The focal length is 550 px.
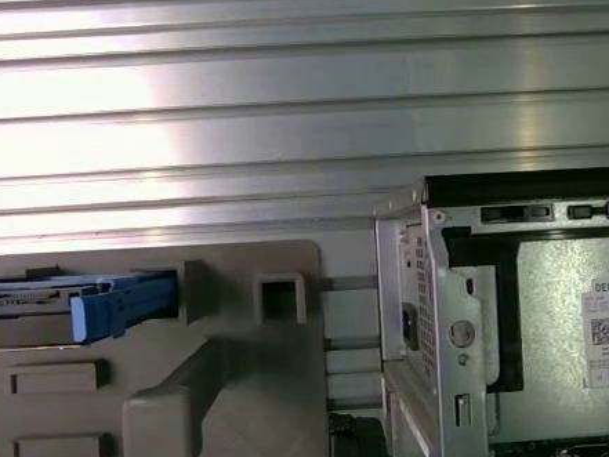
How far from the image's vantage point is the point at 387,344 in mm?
353

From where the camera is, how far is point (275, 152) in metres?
0.368

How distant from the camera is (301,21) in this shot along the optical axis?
370 millimetres

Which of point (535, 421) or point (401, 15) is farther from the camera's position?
point (401, 15)

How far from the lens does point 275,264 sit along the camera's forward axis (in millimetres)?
362

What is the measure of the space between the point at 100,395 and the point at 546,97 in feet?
1.173

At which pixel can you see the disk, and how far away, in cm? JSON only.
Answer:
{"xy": [18, 307], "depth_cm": 21.2}

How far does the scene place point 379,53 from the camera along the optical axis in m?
0.369

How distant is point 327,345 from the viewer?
1.198 ft

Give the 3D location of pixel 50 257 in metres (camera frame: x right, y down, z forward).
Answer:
(-0.167, 0.019, 0.364)

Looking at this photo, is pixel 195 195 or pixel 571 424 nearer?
pixel 571 424

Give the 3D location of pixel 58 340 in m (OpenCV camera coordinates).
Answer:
(-0.093, 0.042, 0.210)

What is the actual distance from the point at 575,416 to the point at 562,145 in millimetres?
219

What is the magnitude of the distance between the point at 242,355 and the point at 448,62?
0.240 m

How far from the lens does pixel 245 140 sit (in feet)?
1.209

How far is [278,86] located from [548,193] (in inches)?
8.67

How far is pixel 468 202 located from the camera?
0.196 meters
